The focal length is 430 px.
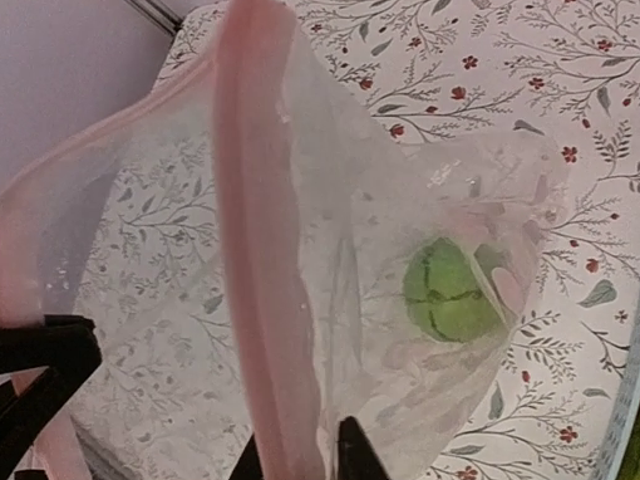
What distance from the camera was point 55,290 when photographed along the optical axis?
1.920 ft

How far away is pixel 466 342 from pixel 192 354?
296 mm

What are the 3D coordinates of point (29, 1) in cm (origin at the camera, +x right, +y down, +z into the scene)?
(-43.4, -35.1, 46.5)

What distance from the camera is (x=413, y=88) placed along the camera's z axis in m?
0.420

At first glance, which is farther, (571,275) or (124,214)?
(124,214)

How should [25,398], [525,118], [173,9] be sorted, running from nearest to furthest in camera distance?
[25,398] → [525,118] → [173,9]

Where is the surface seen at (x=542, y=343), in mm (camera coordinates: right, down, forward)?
(180, 85, 309)

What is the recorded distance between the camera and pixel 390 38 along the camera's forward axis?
1.471 feet

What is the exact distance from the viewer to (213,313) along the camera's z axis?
0.460 metres

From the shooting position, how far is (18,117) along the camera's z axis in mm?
502

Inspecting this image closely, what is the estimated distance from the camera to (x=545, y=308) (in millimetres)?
315

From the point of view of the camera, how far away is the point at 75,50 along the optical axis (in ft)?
1.833

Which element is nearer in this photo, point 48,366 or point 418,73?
point 48,366

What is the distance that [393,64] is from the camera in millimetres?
438

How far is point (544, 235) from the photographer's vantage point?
329 millimetres

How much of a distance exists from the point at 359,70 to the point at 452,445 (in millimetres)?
392

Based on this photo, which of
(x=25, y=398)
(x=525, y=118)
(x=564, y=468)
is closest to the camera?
(x=25, y=398)

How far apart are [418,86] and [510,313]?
0.244m

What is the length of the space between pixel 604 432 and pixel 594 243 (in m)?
0.155

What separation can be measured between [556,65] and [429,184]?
0.590 ft

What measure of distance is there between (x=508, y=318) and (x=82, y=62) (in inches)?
27.08

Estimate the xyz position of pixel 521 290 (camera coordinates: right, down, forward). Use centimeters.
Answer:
(16.6, 4.3, 32.5)

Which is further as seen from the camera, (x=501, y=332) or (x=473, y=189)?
(x=473, y=189)
